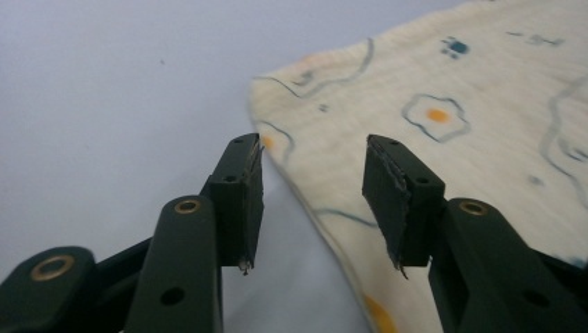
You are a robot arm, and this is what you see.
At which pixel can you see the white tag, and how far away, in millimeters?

I don't see a white tag.

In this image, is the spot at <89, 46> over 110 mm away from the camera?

Yep.

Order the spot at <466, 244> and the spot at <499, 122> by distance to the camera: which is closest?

Closer: the spot at <466, 244>

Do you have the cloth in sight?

Yep.

